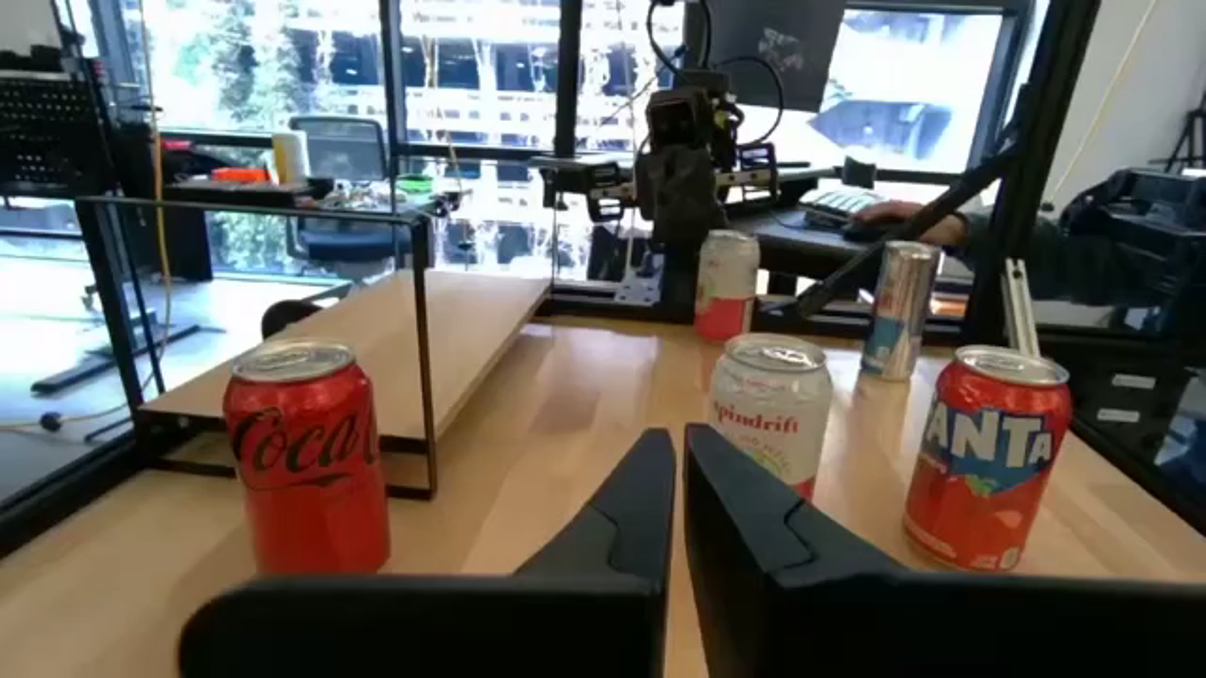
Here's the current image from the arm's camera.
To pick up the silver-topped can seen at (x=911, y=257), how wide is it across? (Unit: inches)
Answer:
Around 2.0 in.
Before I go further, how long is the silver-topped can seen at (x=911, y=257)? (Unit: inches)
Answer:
Around 5.3 in.
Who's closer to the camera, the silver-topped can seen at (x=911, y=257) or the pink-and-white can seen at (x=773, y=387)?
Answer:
The pink-and-white can.
